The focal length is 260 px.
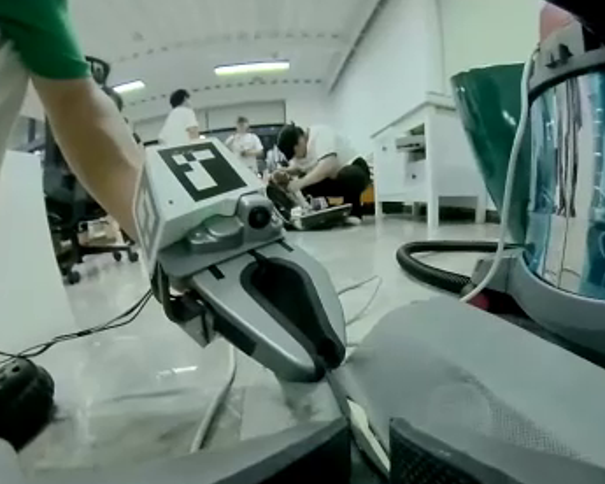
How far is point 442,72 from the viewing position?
2031 mm

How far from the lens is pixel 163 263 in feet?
0.627

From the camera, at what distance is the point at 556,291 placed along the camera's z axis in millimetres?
184

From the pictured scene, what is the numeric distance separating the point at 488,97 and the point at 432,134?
2.721ft

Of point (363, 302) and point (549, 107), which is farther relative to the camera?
point (363, 302)

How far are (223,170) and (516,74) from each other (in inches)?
31.41

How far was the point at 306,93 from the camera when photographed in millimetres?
5723

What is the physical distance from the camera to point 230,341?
184 mm

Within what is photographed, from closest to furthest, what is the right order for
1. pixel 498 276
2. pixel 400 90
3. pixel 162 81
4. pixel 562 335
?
pixel 562 335 → pixel 498 276 → pixel 400 90 → pixel 162 81

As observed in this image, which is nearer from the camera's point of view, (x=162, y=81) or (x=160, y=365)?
(x=160, y=365)

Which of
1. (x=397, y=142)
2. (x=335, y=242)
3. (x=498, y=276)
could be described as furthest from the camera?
(x=397, y=142)

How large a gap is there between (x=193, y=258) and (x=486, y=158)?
0.917 metres

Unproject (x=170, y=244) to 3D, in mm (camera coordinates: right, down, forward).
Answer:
(-99, 0, 202)

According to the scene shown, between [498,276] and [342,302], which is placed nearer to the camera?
[498,276]

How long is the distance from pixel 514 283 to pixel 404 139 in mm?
1415

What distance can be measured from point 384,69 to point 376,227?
96.58 inches

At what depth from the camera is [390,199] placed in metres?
2.043

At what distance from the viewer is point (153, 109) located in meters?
5.681

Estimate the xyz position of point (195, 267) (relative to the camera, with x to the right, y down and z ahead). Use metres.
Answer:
(-0.077, 0.017, 0.193)

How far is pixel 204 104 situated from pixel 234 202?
259.98 inches

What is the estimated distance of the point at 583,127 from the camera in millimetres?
157

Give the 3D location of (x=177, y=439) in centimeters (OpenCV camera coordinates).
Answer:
(-12.5, 17.0, 20.1)

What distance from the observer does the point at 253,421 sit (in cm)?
21.3
